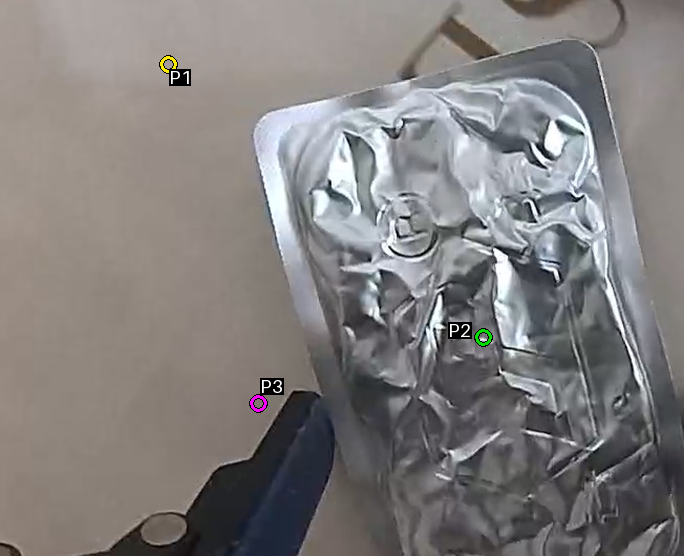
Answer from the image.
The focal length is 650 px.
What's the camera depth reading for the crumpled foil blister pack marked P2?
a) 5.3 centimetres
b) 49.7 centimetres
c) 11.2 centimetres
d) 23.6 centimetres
c
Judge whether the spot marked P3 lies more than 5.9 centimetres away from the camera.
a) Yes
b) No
a
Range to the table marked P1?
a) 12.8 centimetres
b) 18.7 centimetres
a
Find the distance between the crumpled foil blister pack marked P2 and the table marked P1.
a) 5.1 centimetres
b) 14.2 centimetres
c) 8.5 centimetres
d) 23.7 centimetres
c
